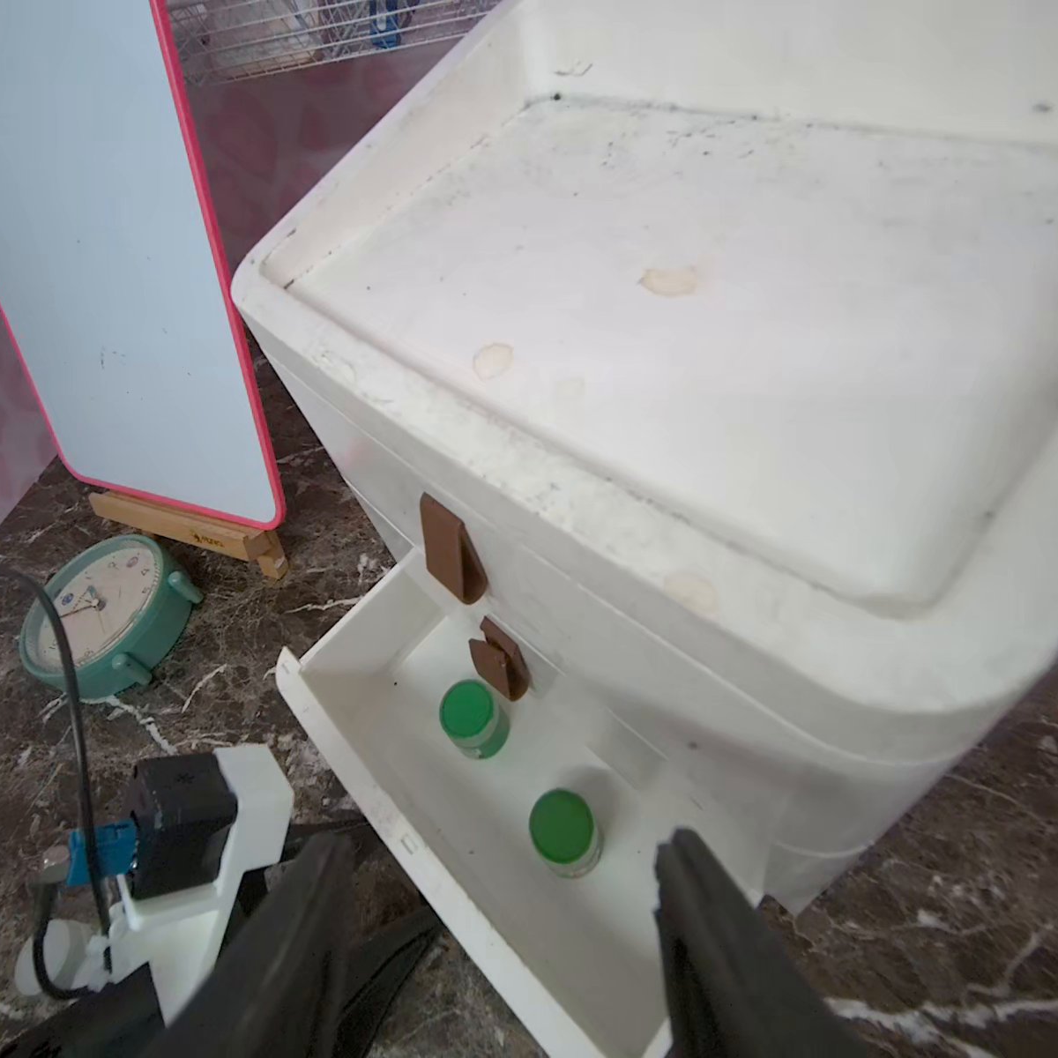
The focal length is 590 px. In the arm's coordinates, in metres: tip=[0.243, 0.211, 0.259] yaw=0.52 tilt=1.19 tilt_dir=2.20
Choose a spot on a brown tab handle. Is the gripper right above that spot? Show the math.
Brown tab handle: at (450, 556)
Going straight down, the gripper lands at: (508, 880)
Gap right in the image ≈ -0.027 m
Gap up in the image ≈ 0.097 m
Image right, in the arm's axes = (cos(yaw), sin(yaw)) = (cos(0.52), sin(0.52)) = (0.868, 0.497)
Image up, in the arm's axes = (-sin(yaw), cos(yaw)) = (-0.497, 0.868)
Move = gap right × image right + gap up × image up = -0.027 × (0.868, 0.497) + 0.097 × (-0.497, 0.868) = (-0.072, 0.071) m
New position = tip + move = (0.243, 0.211) + (-0.072, 0.071) = (0.171, 0.282) m
Distance to move = √((-0.072)² + 0.071²) = 0.101 m
Lined up (within 0.02 m)? 0.101 ≥ 0.02, so no
